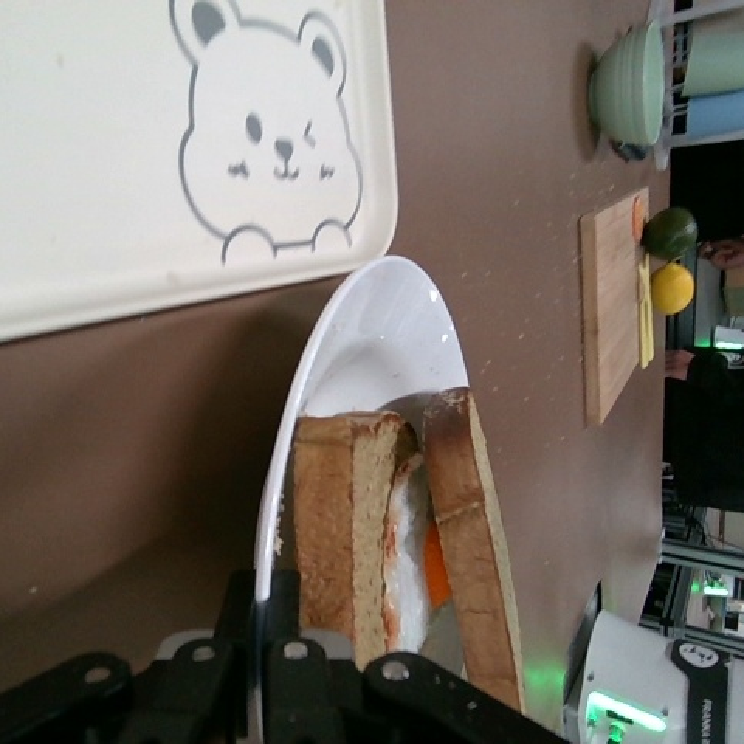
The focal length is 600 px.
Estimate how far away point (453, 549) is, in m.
0.219
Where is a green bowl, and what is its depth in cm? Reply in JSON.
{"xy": [628, 76], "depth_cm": 60.0}
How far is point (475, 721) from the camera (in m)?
0.095
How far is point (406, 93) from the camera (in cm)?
32.5
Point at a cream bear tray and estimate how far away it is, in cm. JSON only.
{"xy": [22, 169], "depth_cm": 15.9}
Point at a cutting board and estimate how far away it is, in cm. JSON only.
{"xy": [611, 228], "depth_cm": 67.9}
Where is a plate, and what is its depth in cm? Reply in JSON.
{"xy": [383, 349], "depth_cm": 24.5}
